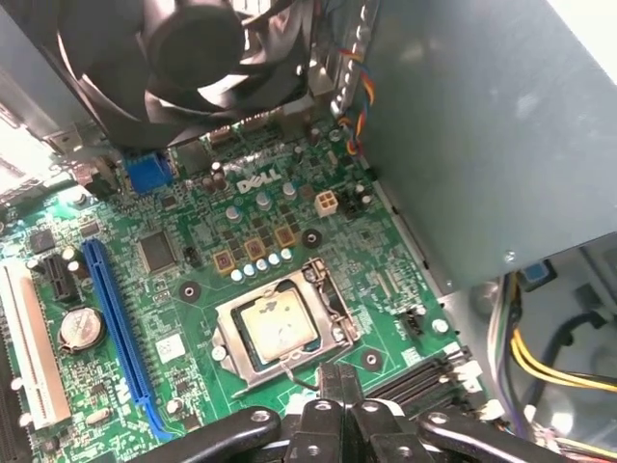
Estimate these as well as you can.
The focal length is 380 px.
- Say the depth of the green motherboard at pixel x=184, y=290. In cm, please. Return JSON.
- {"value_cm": 21.1}
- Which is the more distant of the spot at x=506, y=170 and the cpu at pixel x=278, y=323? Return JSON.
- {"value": "cpu at pixel x=278, y=323"}
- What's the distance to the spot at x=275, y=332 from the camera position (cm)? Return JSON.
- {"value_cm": 20.2}
